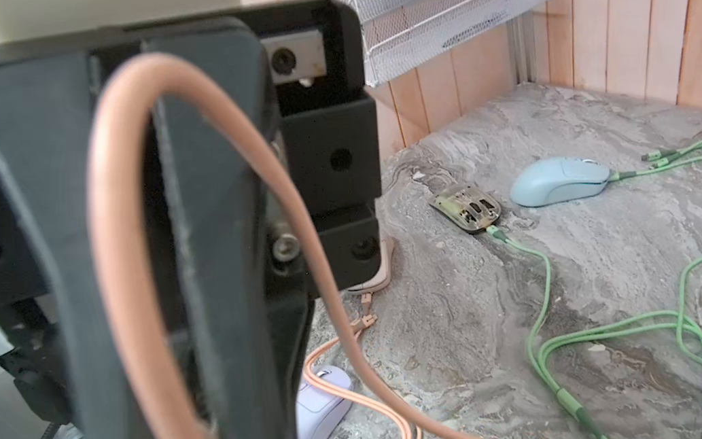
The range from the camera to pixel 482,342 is 0.399 metres.
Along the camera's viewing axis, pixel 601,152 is 0.577 metres out.
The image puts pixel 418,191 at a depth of 0.662 metres.
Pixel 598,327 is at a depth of 0.366 metres.
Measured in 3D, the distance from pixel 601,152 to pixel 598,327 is 0.291 metres.
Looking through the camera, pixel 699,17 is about 0.575 metres away.
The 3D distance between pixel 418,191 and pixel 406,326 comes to 0.257 metres.
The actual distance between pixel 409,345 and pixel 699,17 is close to 0.547 metres.
